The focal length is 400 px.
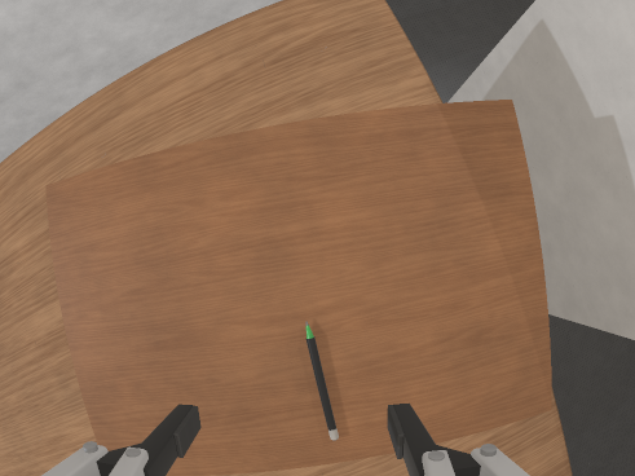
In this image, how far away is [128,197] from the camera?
311 mm

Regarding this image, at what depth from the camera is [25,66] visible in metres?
0.424

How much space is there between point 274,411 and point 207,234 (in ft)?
0.509

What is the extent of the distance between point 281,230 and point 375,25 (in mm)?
198

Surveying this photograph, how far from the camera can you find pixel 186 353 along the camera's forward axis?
1.005 feet

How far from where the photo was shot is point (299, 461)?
0.302 metres

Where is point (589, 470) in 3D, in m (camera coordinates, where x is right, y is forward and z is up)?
(1.165, 1.203, -0.988)

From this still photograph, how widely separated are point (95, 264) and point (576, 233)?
784 millimetres

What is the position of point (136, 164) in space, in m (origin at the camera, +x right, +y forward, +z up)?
(-0.155, 0.312, 0.064)

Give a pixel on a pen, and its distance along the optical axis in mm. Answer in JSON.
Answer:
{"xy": [321, 383], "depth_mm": 296}

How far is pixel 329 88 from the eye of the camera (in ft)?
1.018

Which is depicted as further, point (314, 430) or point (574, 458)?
point (574, 458)

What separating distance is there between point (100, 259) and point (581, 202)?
0.739 meters

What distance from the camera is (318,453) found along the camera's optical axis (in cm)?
30.2

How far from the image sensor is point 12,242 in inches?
12.33

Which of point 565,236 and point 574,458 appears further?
point 574,458

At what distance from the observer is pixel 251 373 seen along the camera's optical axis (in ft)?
1.000

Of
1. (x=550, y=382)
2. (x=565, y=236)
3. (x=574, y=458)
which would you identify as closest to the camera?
(x=550, y=382)
